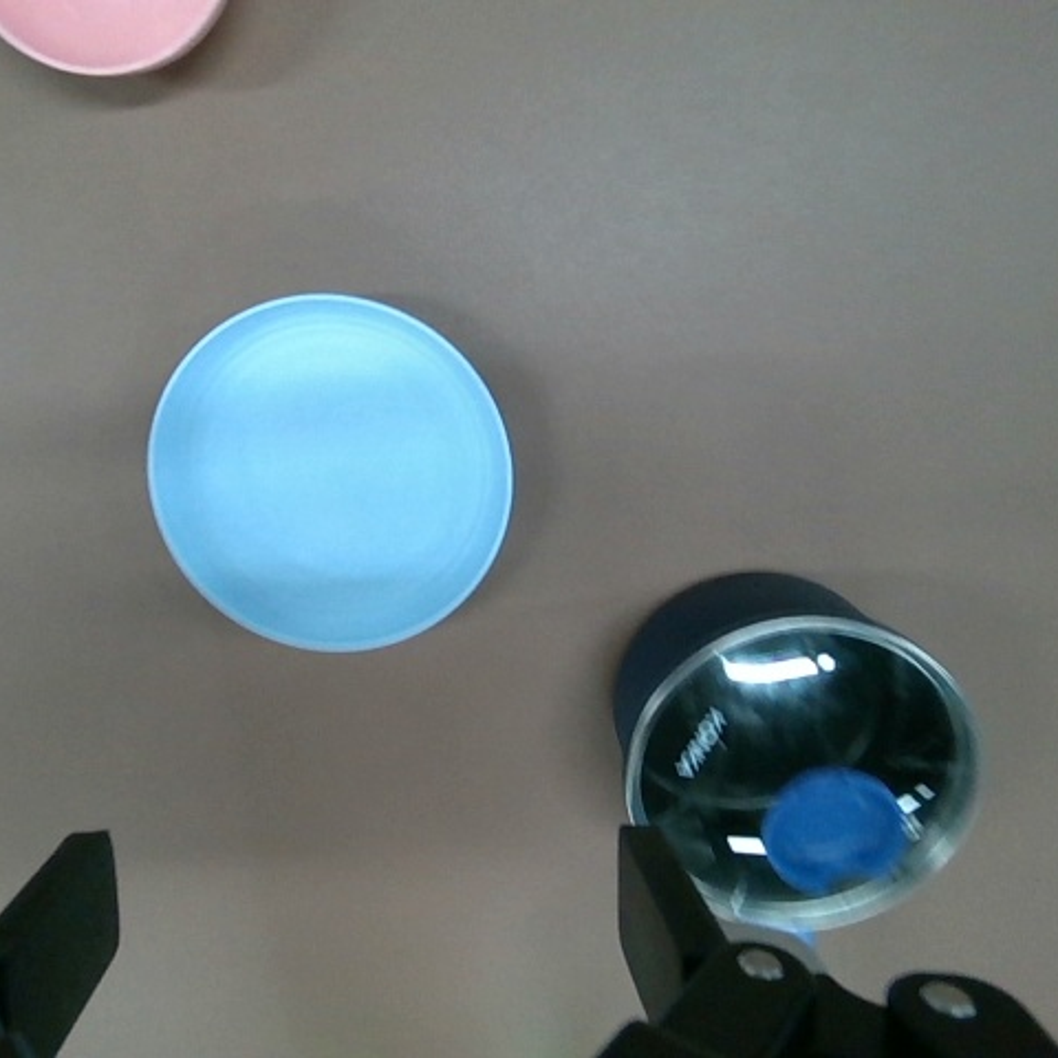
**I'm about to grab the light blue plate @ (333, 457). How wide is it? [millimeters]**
Approximately 200 millimetres.

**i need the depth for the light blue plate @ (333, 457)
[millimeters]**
Roughly 483 millimetres from the viewpoint.

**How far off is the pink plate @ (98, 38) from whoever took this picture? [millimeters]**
423 millimetres.

